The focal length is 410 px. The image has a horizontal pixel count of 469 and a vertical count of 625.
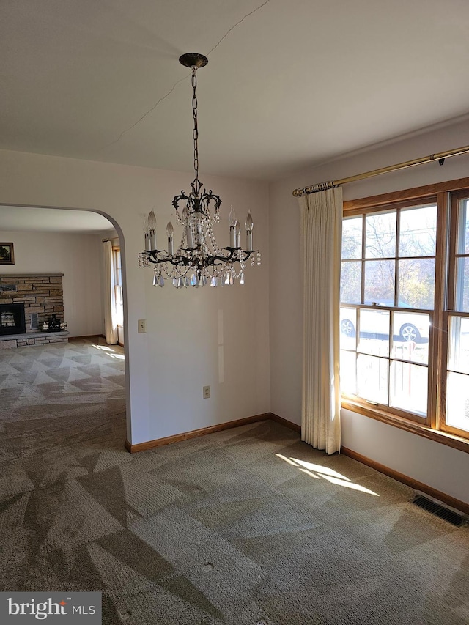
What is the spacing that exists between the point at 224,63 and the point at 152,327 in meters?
2.46

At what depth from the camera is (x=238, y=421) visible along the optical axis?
4.45 metres

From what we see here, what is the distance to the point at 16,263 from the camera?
9.09 meters

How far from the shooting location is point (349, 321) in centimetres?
367

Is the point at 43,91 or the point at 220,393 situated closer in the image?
the point at 43,91

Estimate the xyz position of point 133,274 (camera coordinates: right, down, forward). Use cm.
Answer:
(-91, -34, 372)

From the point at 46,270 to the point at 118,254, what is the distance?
1.90 metres

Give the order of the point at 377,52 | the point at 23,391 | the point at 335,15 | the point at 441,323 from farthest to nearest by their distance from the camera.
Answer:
the point at 23,391 → the point at 441,323 → the point at 377,52 → the point at 335,15

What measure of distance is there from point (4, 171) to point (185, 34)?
84.2 inches

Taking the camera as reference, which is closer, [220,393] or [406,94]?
[406,94]

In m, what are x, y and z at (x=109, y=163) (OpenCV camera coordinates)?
(-1.08, -1.28, 3.56)

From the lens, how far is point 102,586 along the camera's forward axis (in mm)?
2158

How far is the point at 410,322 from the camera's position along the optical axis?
124 inches

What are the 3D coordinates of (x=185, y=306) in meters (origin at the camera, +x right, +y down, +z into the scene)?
(-0.48, -0.06, 4.03)

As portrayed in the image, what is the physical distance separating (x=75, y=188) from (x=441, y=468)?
3.54m

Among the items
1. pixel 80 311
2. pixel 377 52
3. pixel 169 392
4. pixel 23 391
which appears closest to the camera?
pixel 377 52

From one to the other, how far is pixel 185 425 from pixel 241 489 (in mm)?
1125

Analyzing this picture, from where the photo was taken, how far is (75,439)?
13.5 ft

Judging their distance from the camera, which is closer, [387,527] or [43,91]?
[43,91]

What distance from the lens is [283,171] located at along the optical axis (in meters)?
3.94

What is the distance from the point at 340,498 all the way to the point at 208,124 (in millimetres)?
2750

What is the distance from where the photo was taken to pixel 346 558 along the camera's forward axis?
7.79 ft

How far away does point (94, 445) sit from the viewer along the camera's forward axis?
13.0 feet
